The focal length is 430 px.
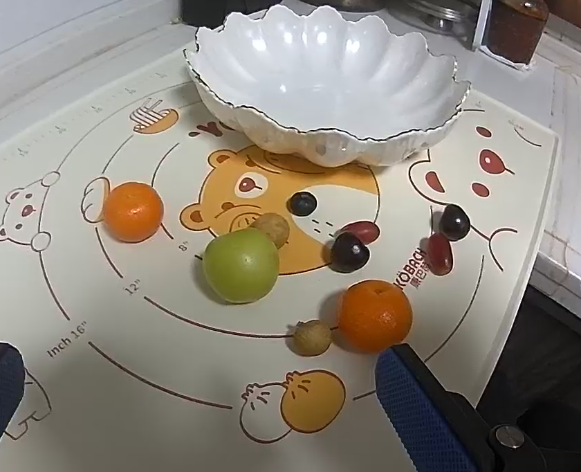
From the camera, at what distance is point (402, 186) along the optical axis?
0.377 m

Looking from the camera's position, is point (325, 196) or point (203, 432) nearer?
point (203, 432)

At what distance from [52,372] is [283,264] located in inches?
6.95

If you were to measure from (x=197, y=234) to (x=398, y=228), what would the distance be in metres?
0.161

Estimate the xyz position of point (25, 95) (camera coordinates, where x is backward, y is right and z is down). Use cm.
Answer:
(-44.4, -33.1, -18.3)

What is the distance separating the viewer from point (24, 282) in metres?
0.270

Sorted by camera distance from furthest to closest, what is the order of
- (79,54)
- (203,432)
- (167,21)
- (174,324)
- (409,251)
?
(167,21) → (79,54) → (409,251) → (174,324) → (203,432)

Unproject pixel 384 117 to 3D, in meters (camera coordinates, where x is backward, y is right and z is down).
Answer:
(-0.437, 0.104, -0.124)

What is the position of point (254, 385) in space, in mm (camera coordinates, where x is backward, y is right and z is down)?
(-245, -19, 90)

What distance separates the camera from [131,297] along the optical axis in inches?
10.83

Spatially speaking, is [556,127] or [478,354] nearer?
[478,354]

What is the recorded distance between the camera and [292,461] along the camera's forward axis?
0.217 m

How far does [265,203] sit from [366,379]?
16.2cm

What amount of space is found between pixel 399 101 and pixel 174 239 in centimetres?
30.0

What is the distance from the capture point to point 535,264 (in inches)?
13.71

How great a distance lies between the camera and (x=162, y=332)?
26.1 cm

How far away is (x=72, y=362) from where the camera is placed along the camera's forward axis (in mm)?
237

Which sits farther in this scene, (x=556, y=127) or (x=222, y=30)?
(x=556, y=127)

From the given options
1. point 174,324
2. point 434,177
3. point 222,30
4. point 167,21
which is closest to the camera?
point 174,324

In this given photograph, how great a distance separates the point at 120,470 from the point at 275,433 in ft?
0.298

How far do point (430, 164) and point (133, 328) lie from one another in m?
0.309

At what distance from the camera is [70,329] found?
0.827 ft

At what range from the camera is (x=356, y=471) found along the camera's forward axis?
0.707 ft
